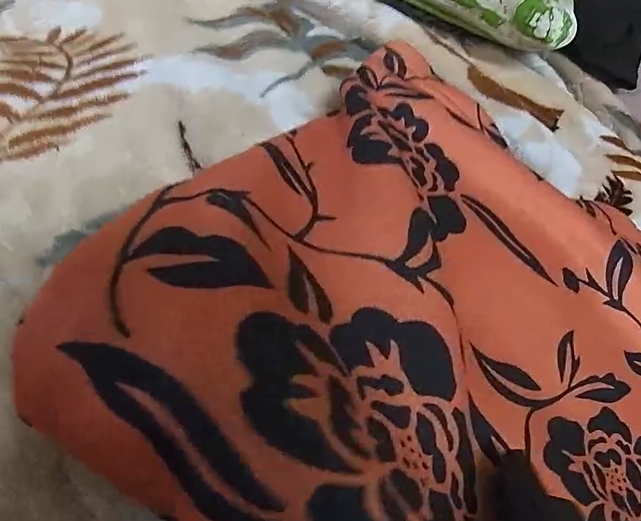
Operator: Which lies at a shorter distance from the camera: pixel (559, 465) or pixel (292, 443)?
Robot: pixel (292, 443)
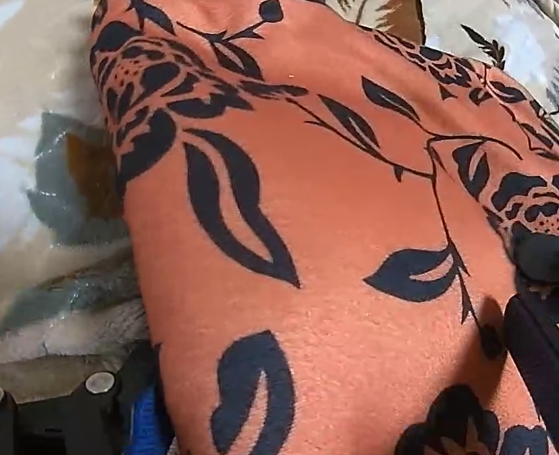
Operator: Which lies at a shorter distance from the camera: pixel (510, 418) or pixel (549, 53)?
Robot: pixel (510, 418)
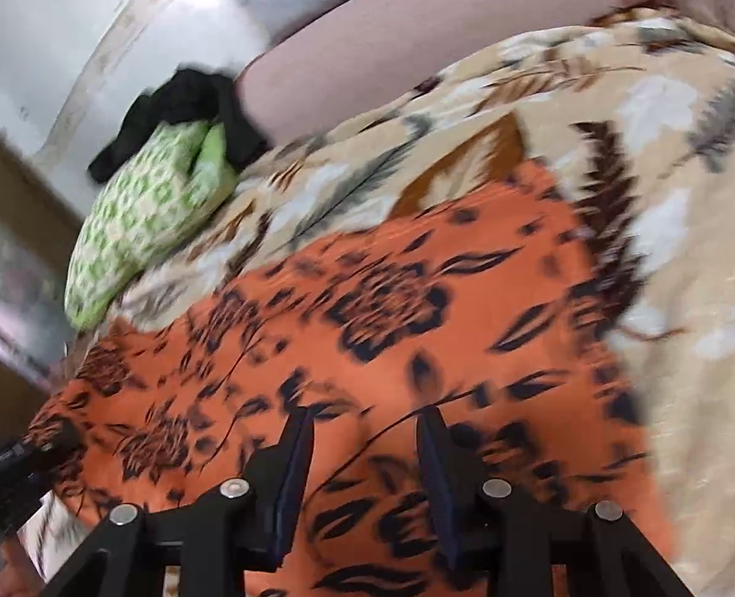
Operator: Which lies at a shorter distance from the camera: pixel (420, 266) or pixel (563, 369)?
Robot: pixel (563, 369)
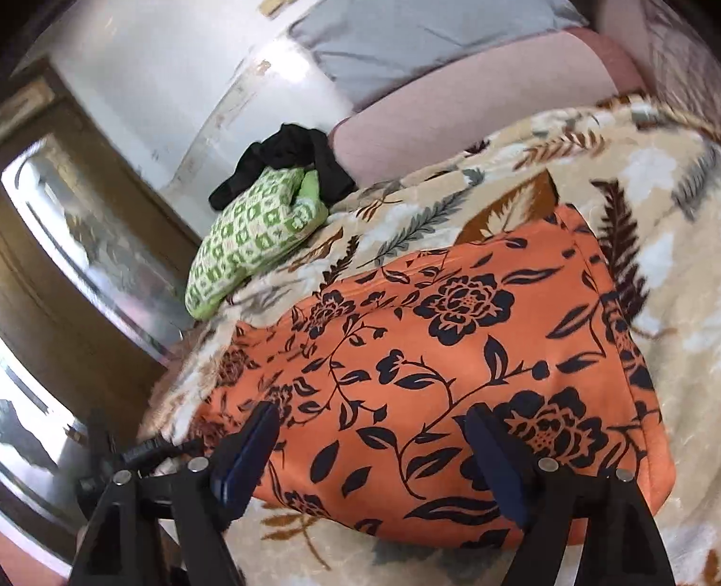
Operator: Which lies at a shorter distance from the camera: pixel (366, 552) or pixel (344, 410)?
Robot: pixel (366, 552)
